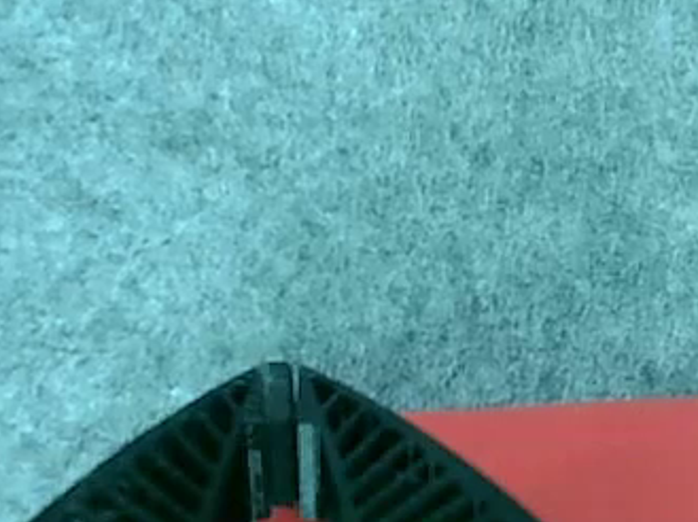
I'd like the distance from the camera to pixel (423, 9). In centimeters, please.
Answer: 16.5cm or so.
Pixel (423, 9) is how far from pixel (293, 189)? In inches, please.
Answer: Estimated: 1.6in.
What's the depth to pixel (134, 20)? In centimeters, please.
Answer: About 15.0cm.
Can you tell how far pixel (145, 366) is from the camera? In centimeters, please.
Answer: I'd say 14.9cm.
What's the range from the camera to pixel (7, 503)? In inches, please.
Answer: Somewhere near 5.6in.
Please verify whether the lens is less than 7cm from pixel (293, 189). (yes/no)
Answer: no
